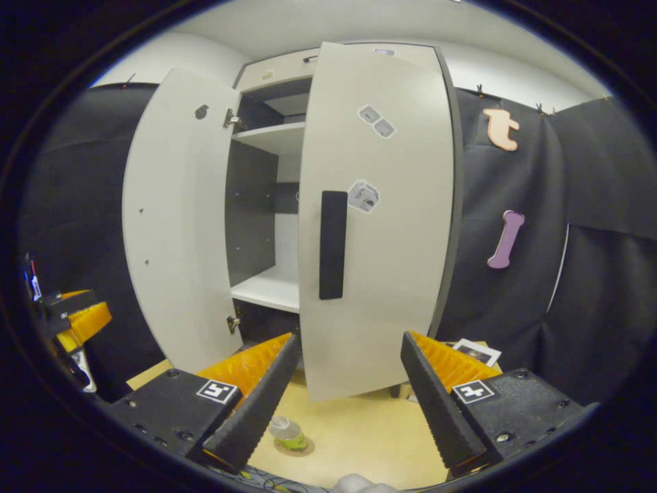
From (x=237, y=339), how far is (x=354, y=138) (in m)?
0.632

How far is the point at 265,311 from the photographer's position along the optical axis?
70.7 centimetres

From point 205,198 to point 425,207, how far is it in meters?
0.429

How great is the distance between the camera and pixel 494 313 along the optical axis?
782 millimetres

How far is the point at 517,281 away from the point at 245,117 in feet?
4.100

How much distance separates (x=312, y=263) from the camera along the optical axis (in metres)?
0.292

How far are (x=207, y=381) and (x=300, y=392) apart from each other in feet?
1.963

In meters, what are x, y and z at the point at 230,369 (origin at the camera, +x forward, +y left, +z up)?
(0.091, 0.053, -0.073)

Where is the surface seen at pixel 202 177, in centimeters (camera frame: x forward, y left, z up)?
(38.4, 26.7, 16.5)

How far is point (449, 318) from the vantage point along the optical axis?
0.864 m

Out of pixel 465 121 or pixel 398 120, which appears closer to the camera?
pixel 398 120

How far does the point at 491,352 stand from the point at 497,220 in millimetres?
601

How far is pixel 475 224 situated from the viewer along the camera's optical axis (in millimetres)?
758

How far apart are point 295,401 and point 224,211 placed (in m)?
0.598

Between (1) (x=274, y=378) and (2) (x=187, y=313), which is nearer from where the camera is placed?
(1) (x=274, y=378)

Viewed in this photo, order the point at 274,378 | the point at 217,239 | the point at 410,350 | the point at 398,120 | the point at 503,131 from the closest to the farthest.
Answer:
1. the point at 274,378
2. the point at 410,350
3. the point at 398,120
4. the point at 217,239
5. the point at 503,131

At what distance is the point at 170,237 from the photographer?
1.076ft

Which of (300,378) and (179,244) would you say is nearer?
(179,244)

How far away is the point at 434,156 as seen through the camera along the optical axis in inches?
12.07

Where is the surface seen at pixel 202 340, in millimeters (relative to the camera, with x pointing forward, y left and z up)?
(415, 305, -249)

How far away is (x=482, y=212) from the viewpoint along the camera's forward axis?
0.738 meters

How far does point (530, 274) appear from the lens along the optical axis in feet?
2.223

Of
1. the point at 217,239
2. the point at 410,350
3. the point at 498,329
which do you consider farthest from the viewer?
the point at 498,329
